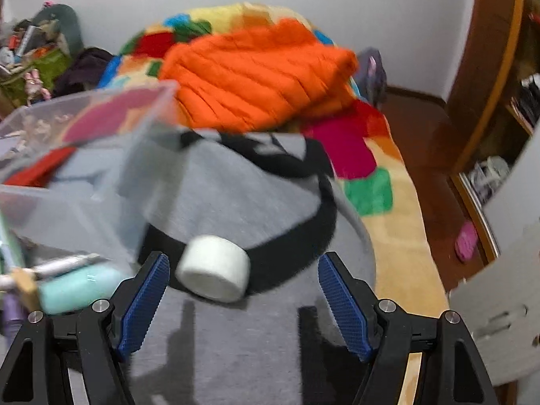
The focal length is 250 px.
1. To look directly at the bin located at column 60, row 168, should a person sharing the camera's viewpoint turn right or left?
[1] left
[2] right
[1] left
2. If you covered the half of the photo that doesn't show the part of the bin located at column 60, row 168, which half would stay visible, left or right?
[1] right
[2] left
[2] left
